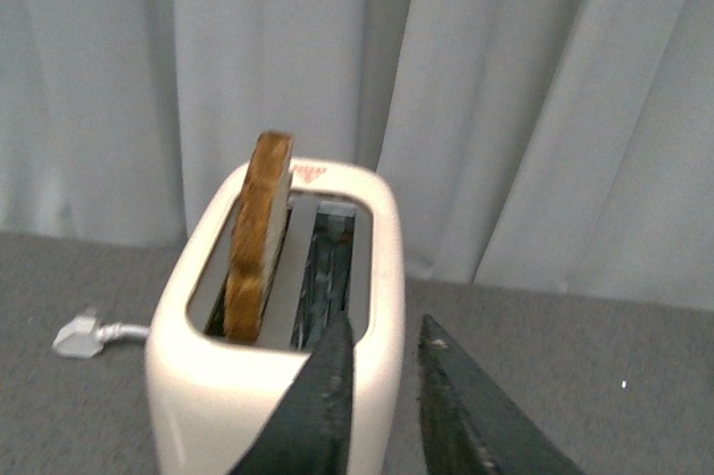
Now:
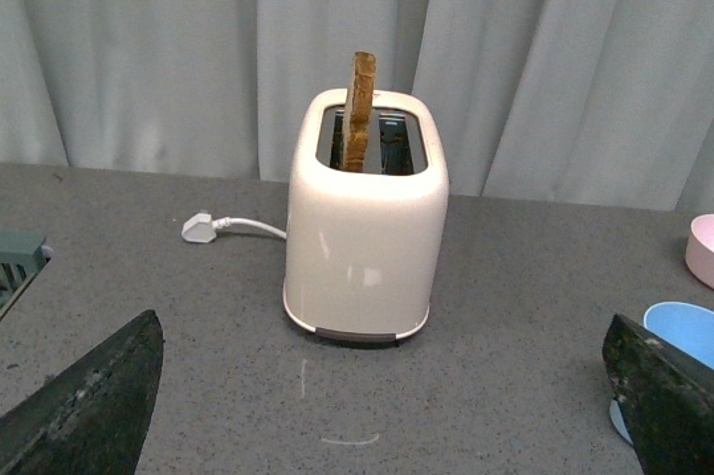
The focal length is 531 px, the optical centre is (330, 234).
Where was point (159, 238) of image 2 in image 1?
[27, 347]
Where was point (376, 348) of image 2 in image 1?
out of view
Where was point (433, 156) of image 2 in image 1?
[380, 306]
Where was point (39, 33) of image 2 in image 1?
out of view
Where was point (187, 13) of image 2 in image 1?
[77, 40]
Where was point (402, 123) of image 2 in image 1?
[351, 219]
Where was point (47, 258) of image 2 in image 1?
out of view
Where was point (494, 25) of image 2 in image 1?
[495, 70]
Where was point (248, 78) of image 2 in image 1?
[167, 125]
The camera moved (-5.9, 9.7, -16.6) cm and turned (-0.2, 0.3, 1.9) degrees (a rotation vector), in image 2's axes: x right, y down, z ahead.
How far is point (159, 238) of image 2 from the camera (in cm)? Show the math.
Same point in image 1: (27, 347)
Lens distortion: small
Without the rotation = (27, 347) rotated by (0.2, -0.3, -1.9) degrees = (27, 355)
Disparity in x = 27 − 159 = -132 px
Pixels from centre = 27 − 330 = -303 px
Depth = (focal length × move right − pixels from centre × move ahead) ÷ disparity = (531 × (-5.9) − (-303) × (-16.6)) ÷ (-132) = (-3132.9 − 5029.8) ÷ (-132) = -8162.7 ÷ (-132) = 61.8 cm
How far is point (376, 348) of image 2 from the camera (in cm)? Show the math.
Same point in image 1: out of view, so can't triangulate
Depth ≈ 48.1 cm
